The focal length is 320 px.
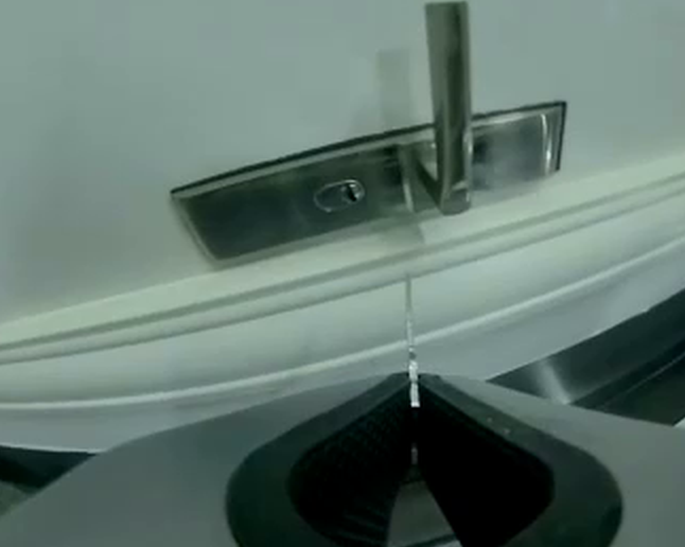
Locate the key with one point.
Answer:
(410,331)

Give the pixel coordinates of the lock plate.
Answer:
[357, 185]

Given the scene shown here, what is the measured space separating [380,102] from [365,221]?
0.092m

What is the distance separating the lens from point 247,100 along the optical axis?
186 millimetres

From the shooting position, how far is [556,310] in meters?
0.342

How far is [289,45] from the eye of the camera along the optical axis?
16.6 centimetres

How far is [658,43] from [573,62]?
11.2 centimetres

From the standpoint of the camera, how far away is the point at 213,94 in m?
0.181

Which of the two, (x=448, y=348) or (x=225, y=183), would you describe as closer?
(x=225, y=183)

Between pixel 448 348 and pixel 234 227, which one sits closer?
pixel 234 227

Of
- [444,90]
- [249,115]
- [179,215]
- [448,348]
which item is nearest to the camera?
[444,90]

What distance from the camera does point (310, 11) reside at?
15.3 cm

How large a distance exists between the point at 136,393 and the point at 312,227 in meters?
0.262

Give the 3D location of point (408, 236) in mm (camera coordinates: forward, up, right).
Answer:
(254, 30, 53)

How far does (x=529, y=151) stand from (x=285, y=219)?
207 millimetres

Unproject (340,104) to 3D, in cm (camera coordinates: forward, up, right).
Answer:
(19.4, 11.1, -0.4)

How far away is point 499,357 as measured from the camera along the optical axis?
390mm

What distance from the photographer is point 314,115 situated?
197 millimetres

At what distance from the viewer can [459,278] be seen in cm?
26.3
